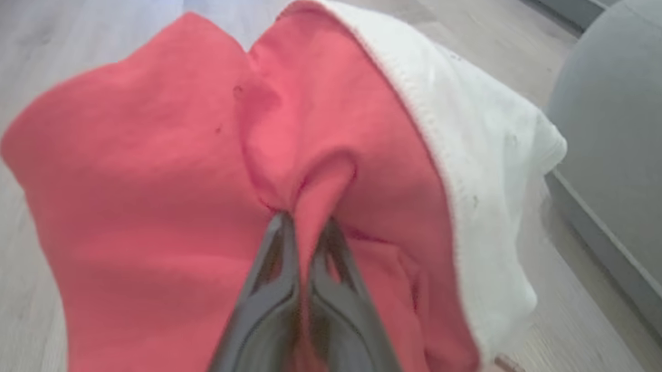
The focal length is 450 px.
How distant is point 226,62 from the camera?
4.49 inches

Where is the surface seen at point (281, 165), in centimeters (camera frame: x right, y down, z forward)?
(-1.2, -0.5, 10.6)

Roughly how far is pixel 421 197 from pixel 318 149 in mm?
26

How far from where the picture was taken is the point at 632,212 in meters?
0.482

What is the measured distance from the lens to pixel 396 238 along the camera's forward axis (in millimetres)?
108

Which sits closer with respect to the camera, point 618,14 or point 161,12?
point 618,14

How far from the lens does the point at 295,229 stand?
9.9 cm

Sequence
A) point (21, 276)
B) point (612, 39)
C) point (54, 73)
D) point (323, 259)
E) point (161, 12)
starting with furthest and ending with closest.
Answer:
point (161, 12) > point (54, 73) > point (21, 276) > point (612, 39) > point (323, 259)

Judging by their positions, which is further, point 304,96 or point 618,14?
point 618,14

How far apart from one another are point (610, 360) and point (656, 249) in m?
0.165

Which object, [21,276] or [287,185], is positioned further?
[21,276]

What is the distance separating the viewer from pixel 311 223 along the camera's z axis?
9.6cm

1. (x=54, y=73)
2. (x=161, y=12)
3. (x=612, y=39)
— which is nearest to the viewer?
(x=612, y=39)

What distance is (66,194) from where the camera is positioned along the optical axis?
0.342ft

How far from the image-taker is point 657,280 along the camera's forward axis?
46.5cm

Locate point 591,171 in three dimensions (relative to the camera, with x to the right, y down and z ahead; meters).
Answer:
(0.310, -0.018, 0.534)

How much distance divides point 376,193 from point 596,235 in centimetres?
56.3

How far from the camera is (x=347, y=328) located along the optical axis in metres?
0.076

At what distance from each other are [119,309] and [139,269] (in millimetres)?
11

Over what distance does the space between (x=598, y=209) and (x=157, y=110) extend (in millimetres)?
564

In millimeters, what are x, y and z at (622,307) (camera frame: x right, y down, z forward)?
(381, 159, 587)

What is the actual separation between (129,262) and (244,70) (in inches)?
2.20

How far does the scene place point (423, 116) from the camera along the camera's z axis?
0.101 metres
